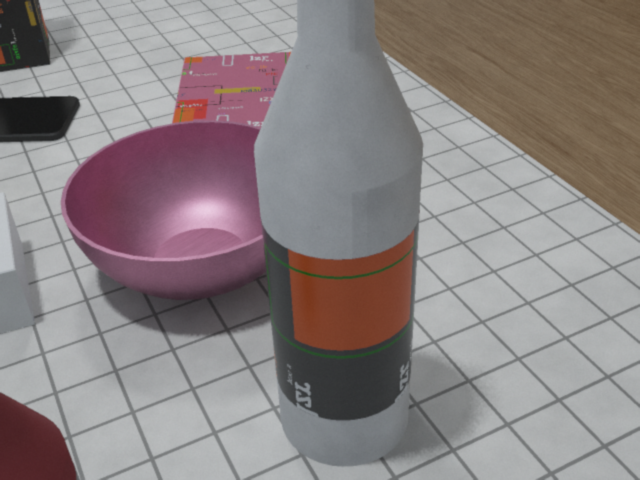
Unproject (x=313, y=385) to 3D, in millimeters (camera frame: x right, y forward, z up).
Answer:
(-3, 400, -74)

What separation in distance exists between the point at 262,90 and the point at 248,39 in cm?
15.3

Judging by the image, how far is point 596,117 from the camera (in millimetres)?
2011

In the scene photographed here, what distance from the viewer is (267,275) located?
1.266ft

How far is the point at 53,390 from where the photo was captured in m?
0.489

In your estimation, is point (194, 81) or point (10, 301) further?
point (194, 81)

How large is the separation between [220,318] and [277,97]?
0.238m

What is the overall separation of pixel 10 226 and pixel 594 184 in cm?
148.8

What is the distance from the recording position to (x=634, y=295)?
0.539 meters

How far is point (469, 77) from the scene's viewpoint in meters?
2.210

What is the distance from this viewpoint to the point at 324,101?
1.029 feet

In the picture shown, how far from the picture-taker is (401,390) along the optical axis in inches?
16.59

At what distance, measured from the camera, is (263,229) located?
367mm

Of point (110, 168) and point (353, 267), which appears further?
point (110, 168)

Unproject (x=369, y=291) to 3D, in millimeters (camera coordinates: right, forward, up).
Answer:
(23, 359, -24)

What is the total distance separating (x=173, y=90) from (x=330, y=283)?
50.6 cm

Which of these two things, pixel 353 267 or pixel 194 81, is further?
pixel 194 81
